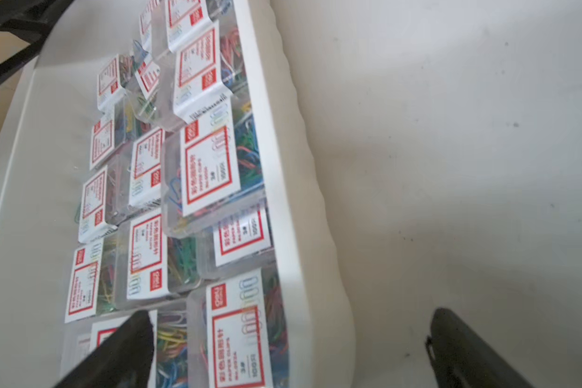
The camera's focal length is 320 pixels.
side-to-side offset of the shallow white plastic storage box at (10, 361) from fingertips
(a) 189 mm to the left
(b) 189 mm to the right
(a)

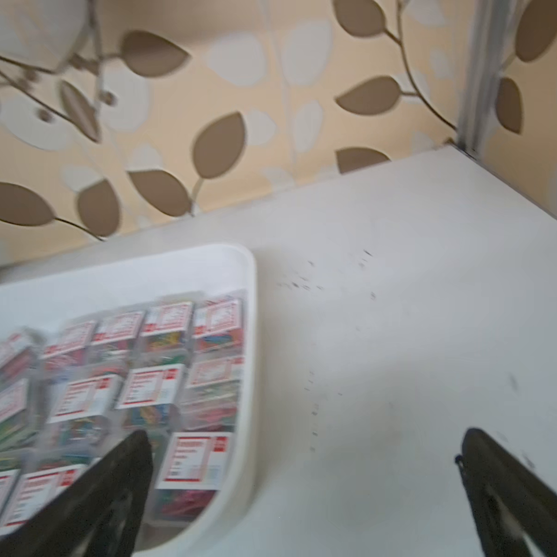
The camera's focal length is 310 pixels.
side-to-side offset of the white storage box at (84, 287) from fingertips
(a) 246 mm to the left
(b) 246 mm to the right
(a)

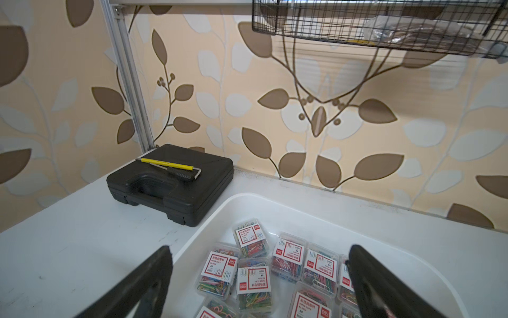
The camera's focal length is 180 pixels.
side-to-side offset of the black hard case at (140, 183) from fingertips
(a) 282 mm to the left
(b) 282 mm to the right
(a)

